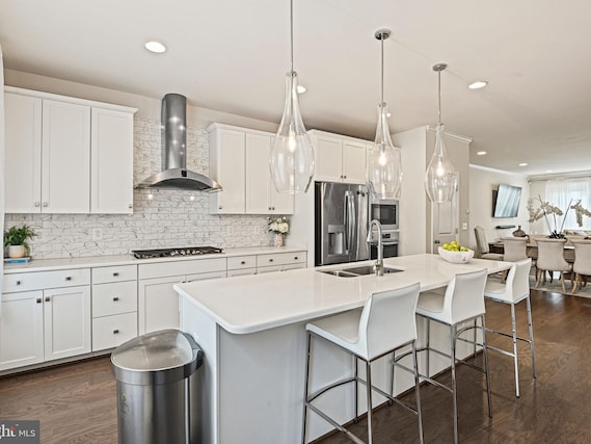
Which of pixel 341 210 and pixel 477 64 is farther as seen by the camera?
pixel 341 210

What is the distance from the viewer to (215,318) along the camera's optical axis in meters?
1.41

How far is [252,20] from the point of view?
7.08 feet

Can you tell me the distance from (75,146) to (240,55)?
171cm

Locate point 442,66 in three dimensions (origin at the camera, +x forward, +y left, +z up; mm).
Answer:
(2745, -1233, 1302)

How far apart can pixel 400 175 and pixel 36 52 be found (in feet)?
9.81

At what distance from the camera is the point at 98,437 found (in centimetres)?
192

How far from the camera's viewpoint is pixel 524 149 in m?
6.06

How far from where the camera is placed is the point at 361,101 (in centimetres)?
359

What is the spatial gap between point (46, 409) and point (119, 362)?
1.27 meters

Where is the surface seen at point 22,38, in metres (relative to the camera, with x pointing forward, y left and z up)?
(2.41, 1.97, 1.32)

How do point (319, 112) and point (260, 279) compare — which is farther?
point (319, 112)

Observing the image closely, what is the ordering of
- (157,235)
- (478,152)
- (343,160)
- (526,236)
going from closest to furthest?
1. (157,235)
2. (343,160)
3. (478,152)
4. (526,236)

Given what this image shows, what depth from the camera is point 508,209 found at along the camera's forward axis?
30.3ft

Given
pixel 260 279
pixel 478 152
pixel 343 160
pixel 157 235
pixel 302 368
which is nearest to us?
pixel 302 368

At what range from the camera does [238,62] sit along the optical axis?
8.99 feet

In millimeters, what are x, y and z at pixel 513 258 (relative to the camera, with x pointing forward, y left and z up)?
(6021, -4014, -671)

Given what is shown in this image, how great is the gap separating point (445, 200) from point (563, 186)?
8.96 metres

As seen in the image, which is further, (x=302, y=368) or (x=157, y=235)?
(x=157, y=235)

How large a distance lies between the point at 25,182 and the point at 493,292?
3.91 m

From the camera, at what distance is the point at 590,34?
225cm

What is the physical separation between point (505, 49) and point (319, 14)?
1.48 meters

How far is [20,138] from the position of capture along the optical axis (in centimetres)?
277
